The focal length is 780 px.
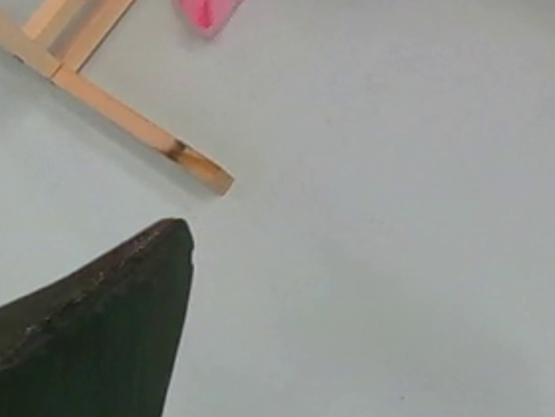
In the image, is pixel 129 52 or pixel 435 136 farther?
pixel 129 52

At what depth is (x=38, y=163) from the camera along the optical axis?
48.4 centimetres

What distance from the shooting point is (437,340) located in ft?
1.28

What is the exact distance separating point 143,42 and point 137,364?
391 mm

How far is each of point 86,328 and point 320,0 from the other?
389 millimetres

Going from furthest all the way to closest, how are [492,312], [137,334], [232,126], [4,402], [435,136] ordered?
[232,126] → [435,136] → [492,312] → [137,334] → [4,402]

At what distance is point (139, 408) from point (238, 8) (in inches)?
15.15

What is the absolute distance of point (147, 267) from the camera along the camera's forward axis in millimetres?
128

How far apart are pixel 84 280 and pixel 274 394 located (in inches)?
11.95

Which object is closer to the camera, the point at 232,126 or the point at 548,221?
the point at 548,221

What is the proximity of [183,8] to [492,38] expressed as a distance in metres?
0.19

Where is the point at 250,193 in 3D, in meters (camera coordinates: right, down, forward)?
(-0.014, -0.009, 0.441)

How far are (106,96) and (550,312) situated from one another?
0.27 m

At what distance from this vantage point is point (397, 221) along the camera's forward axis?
413 millimetres

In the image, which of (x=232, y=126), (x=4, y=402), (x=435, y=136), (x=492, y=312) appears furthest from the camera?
(x=232, y=126)

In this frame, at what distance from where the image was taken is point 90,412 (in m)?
0.11

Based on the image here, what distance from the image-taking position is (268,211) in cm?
43.5

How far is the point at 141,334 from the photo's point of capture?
0.410 ft

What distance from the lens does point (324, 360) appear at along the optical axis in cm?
40.4

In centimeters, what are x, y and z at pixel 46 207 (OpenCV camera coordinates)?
(-13.2, -0.2, 47.4)

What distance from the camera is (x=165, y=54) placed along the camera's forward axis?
1.583ft

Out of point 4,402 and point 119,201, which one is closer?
point 4,402

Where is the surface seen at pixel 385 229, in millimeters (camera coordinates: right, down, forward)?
(58, 11, 413)
